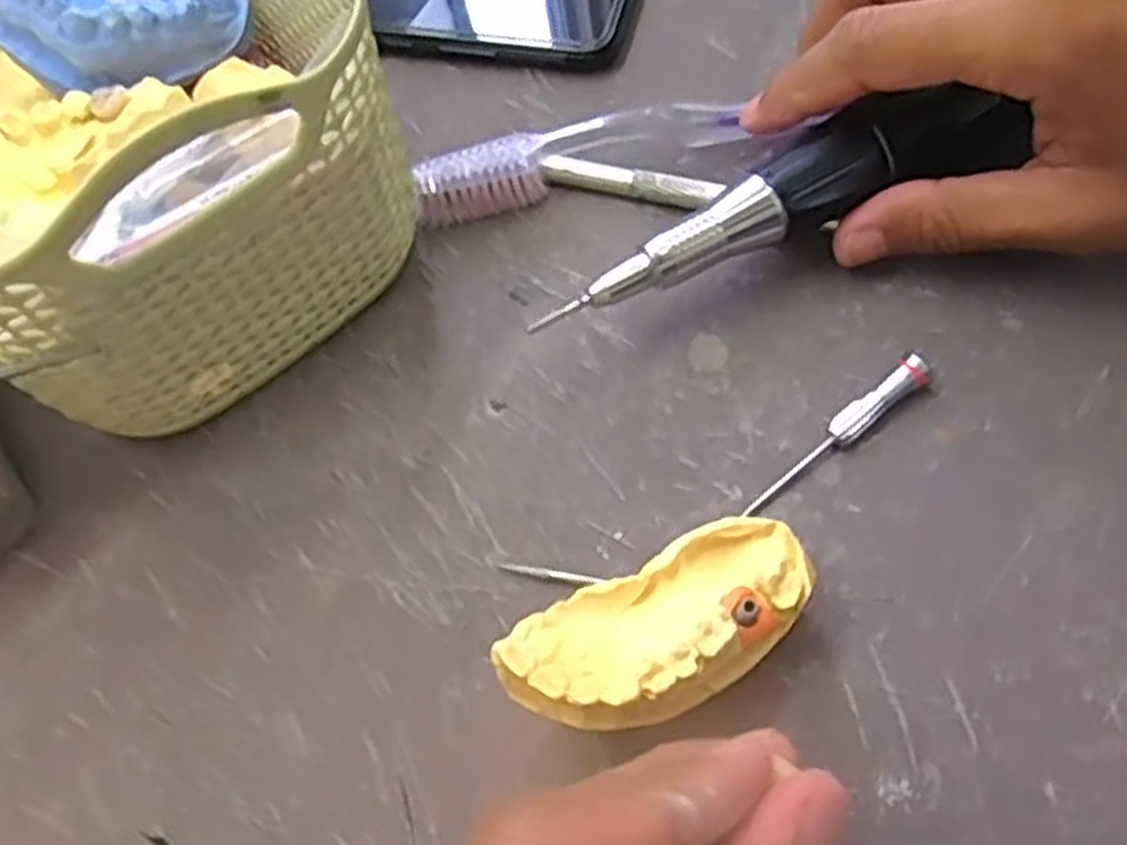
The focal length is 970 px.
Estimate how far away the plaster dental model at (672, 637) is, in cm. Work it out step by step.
Edges: (521, 706), (808, 557)
True span across the view ≈ 6.7 cm
Apparent span = √((808 − 521)² + (706 − 557)²) = 323 px
Depth = focal length × true span ÷ apparent span = 970 × 6.7 ÷ 323 = 20.1 cm
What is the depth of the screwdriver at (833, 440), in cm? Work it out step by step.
Edges: (739, 513), (929, 365)
True span across the view ≈ 5.8 cm
Apparent span = √((929 − 739)² + (513 − 365)²) = 241 px
Depth = focal length × true span ÷ apparent span = 970 × 5.8 ÷ 241 = 23.3 cm
